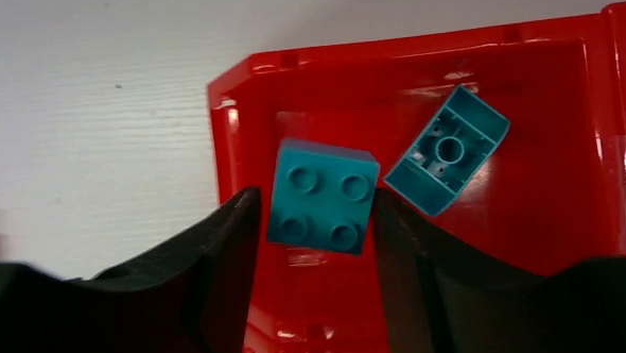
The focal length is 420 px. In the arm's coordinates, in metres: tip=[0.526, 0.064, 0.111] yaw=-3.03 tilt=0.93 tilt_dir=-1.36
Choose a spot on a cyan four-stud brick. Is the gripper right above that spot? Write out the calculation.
Cyan four-stud brick: at (323, 197)
Spot straight below the gripper: (314, 196)
Error right in the image ≈ 0.005 m
Error up in the image ≈ 0.000 m
Image right, in the arm's axes = (cos(yaw), sin(yaw)) = (cos(-3.03), sin(-3.03)) = (-0.994, -0.111)
Image up, in the arm's axes = (-sin(yaw), cos(yaw)) = (0.111, -0.994)
Move = error right × image right + error up × image up = 0.005 × (-0.994, -0.111) + 0.000 × (0.111, -0.994) = (-0.005, -0.001) m
Goal = tip + move = (0.526, 0.064) + (-0.005, -0.001) = (0.521, 0.063) m
Length of the move = √((-0.005)² + (-0.001)²) = 0.005 m
Lined up (within 0.02 m)? 0.005 < 0.02, so yes
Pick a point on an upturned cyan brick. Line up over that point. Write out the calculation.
Upturned cyan brick: at (446, 150)
Spot straight below the gripper: (314, 196)
Error right in the image ≈ 0.055 m
Error up in the image ≈ 0.018 m
Image right, in the arm's axes = (cos(yaw), sin(yaw)) = (cos(-3.03), sin(-3.03)) = (-0.994, -0.111)
Image up, in the arm's axes = (-sin(yaw), cos(yaw)) = (0.111, -0.994)
Move = error right × image right + error up × image up = 0.055 × (-0.994, -0.111) + 0.018 × (0.111, -0.994) = (-0.053, -0.024) m
Goal = tip + move = (0.526, 0.064) + (-0.053, -0.024) = (0.473, 0.040) m
Length of the move = √((-0.053)² + (-0.024)²) = 0.058 m
Lined up to begin with (within 0.02 m)? 0.058 ≥ 0.02, so no
